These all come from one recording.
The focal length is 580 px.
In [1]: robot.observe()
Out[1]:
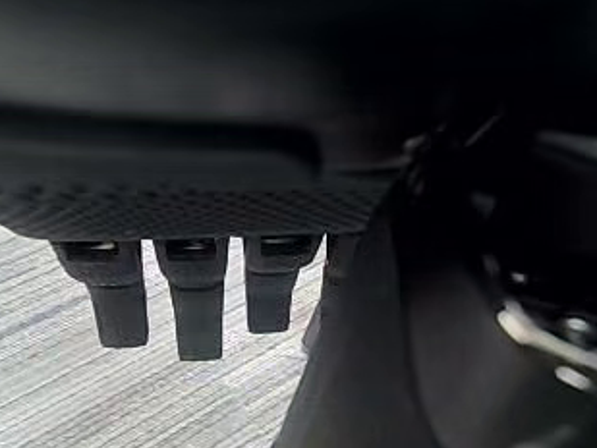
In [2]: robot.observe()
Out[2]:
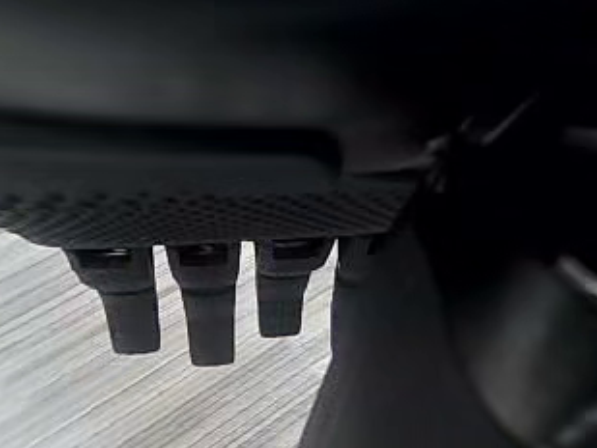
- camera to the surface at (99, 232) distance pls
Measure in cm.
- 8.9 cm
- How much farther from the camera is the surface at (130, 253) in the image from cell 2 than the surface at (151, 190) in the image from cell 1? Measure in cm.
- 4.5 cm
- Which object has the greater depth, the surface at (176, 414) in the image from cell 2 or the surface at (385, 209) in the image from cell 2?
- the surface at (176, 414) in the image from cell 2
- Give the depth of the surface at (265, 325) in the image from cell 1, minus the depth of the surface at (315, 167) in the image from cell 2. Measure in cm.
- 8.5 cm
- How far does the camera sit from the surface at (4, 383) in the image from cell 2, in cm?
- 48.5 cm
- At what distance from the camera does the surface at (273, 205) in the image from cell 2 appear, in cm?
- 7.6 cm
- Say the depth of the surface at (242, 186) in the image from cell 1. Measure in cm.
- 7.7 cm
